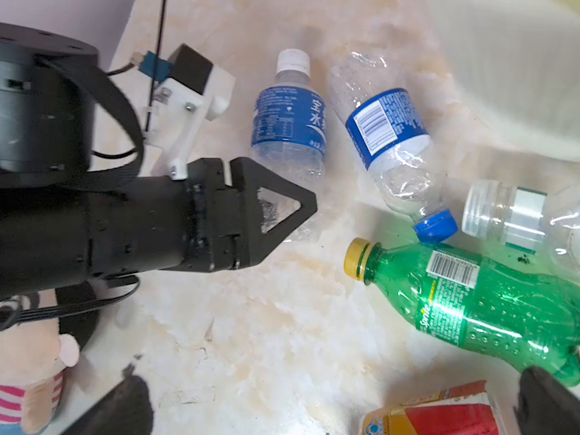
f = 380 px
Question: Would cropping away the left half of this picture keep the green bottle at pixel column 507, row 314 in view?
Answer: yes

Question: Which way should the gripper drift, right or left, to bump into the green bottle at pixel column 507, row 314?
Answer: right

